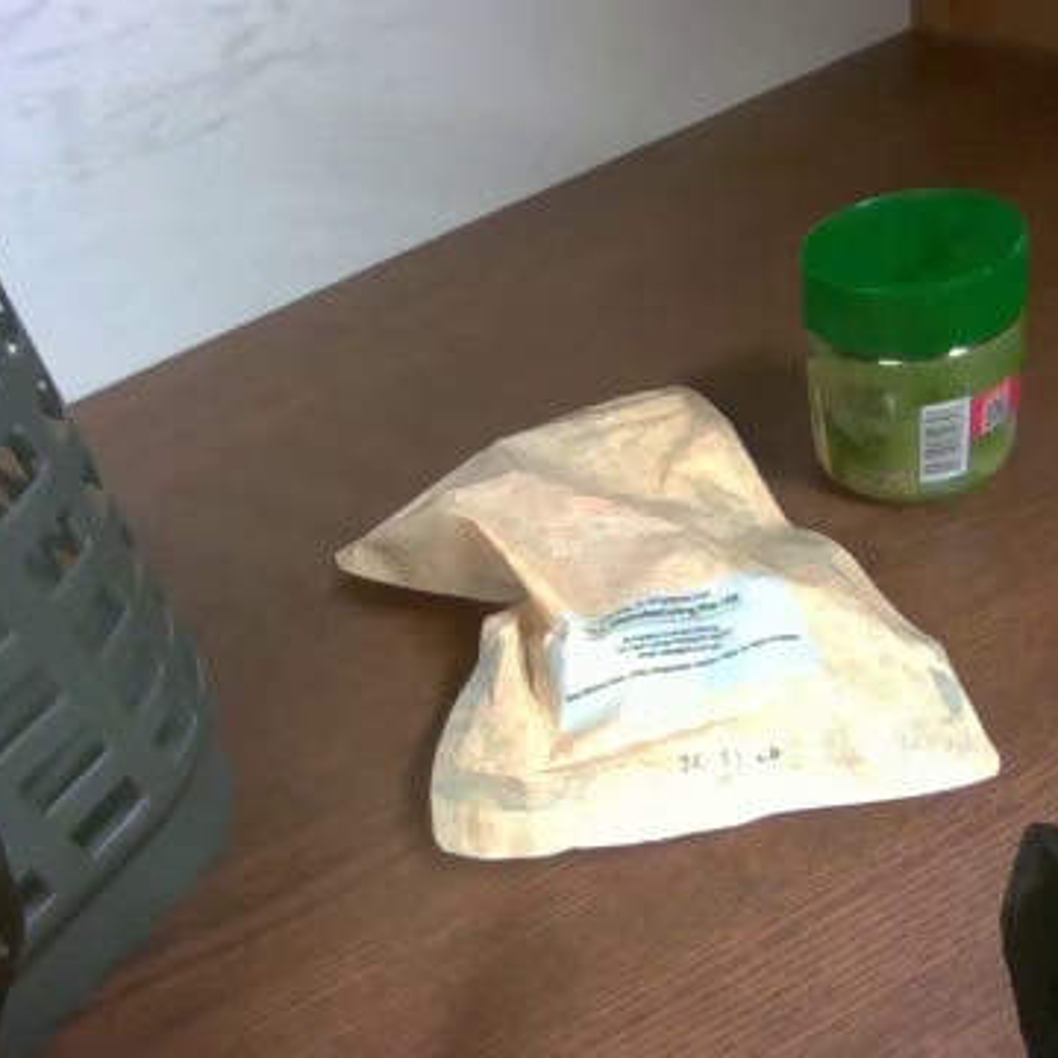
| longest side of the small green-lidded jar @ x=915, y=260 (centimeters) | 10.1 |
